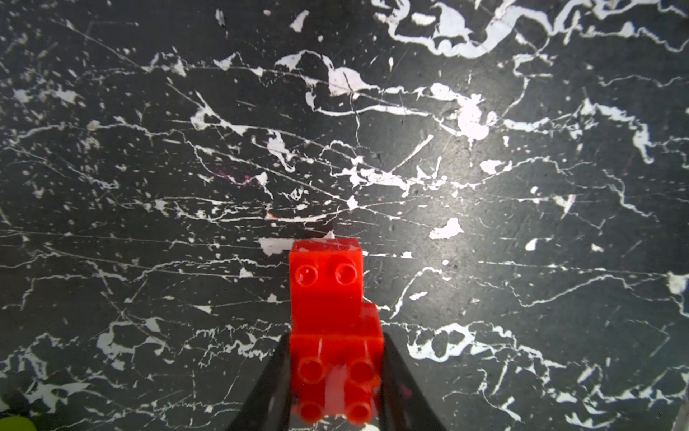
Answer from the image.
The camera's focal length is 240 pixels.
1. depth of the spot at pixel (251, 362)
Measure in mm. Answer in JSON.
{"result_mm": 151}
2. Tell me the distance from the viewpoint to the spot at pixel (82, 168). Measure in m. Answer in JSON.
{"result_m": 0.130}
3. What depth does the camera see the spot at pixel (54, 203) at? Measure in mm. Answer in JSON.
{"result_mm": 132}
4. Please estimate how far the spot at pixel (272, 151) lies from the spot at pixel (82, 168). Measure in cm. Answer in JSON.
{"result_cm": 10.2}
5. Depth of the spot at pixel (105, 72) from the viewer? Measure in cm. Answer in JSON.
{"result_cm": 12.3}
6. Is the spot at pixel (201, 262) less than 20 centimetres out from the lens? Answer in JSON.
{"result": true}
